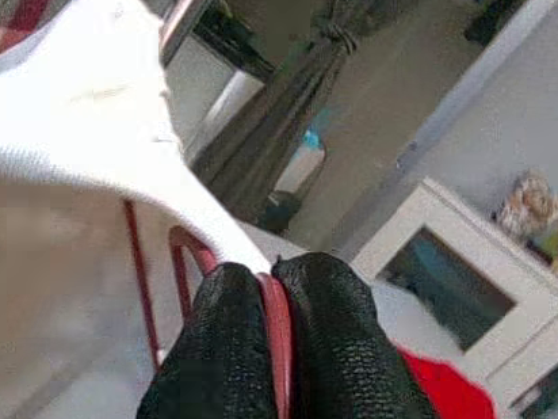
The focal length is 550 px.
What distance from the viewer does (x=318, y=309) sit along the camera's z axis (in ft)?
0.241

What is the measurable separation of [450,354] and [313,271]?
904mm

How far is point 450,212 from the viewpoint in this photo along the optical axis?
45.73 inches

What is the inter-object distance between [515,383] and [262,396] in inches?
46.08

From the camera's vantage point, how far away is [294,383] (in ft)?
0.222

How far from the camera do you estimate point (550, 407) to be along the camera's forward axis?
1.099 metres

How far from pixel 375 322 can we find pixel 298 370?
0.013 m

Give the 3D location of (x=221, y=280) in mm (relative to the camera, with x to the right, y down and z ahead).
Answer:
(-9, 11, 82)

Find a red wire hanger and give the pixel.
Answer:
(145, 296)

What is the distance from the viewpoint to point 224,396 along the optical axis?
58 mm

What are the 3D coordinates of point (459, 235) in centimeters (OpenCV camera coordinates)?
(36.8, 5.4, 115.4)

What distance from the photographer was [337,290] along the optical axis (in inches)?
3.04

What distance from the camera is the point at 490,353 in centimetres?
110.6

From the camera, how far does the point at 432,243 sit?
3.862 ft
